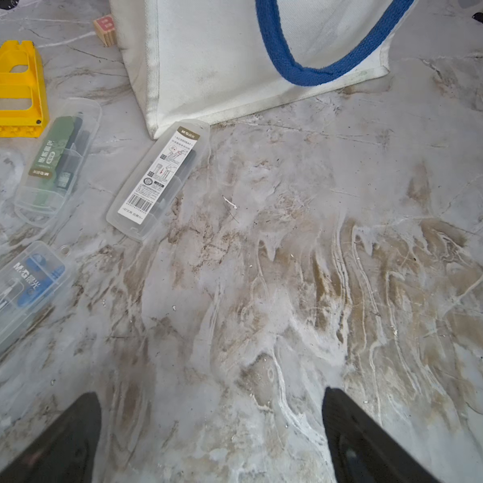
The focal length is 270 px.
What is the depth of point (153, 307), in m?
0.226
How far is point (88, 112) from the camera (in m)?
0.288
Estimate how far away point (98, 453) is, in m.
0.187
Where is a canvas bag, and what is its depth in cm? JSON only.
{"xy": [219, 59], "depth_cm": 24.5}
